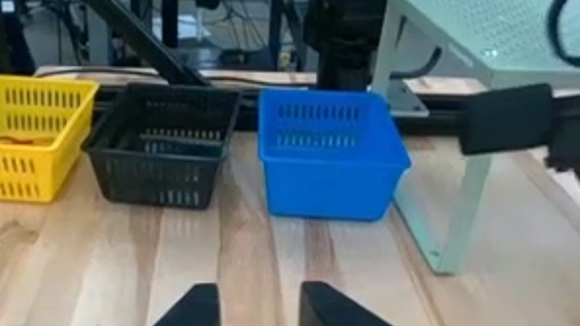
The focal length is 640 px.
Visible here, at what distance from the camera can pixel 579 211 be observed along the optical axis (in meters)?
0.557

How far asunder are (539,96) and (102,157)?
310mm

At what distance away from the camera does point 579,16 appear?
0.518 metres

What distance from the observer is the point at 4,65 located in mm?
598

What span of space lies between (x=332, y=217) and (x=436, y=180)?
4.95 inches

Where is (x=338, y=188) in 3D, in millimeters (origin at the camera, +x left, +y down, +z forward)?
(-35, 20, 491)

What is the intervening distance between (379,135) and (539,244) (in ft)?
0.504

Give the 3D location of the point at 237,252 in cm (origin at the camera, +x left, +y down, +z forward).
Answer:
(3.9, 6.5, 45.9)

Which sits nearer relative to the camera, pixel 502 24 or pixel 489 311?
pixel 489 311

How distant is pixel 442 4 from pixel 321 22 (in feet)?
0.443

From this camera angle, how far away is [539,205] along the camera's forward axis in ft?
1.832

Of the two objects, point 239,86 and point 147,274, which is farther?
point 239,86

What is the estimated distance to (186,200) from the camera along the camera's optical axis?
490mm

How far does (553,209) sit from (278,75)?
0.382m

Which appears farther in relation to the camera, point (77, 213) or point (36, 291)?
point (77, 213)

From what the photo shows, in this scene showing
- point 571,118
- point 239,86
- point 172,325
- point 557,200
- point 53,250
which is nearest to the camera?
point 172,325

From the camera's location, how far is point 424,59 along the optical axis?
0.630 m

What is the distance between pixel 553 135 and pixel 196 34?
292.0 cm

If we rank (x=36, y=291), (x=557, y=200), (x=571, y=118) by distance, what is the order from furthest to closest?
(x=557, y=200)
(x=36, y=291)
(x=571, y=118)

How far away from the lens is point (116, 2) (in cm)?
58.7

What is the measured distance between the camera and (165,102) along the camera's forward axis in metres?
0.609

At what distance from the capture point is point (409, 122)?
0.670m

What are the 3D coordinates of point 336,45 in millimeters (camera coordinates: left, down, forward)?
(-43, -112, 635)
